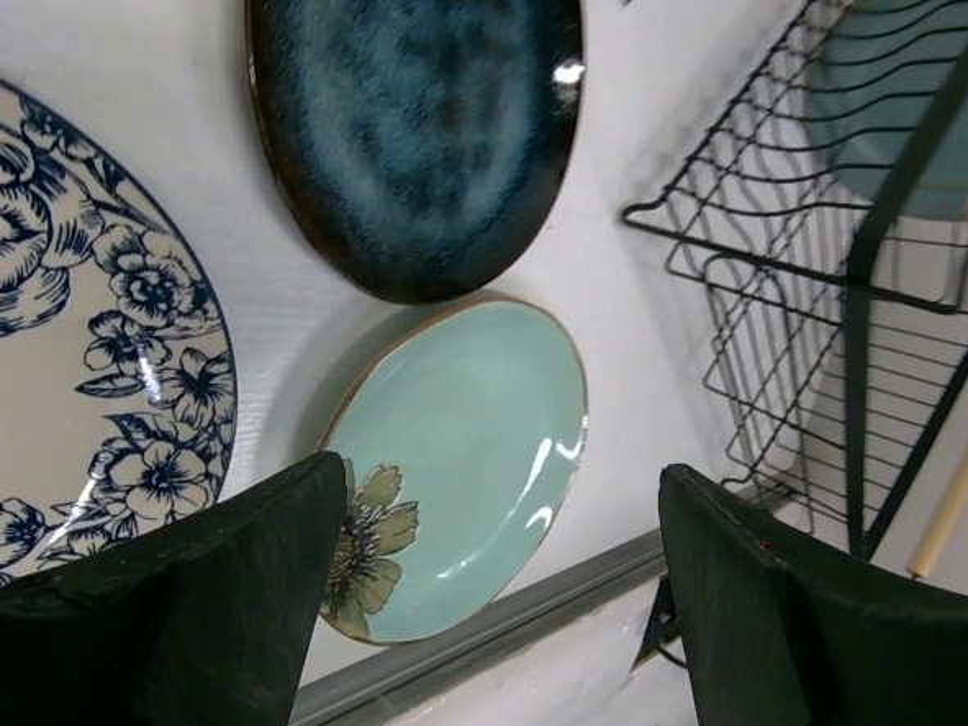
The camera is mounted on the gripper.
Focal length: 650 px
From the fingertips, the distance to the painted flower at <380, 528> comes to 8.0 in.
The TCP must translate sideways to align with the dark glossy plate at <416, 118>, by 1.6 in to the left.
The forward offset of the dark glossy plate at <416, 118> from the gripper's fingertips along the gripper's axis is 7.0 in.
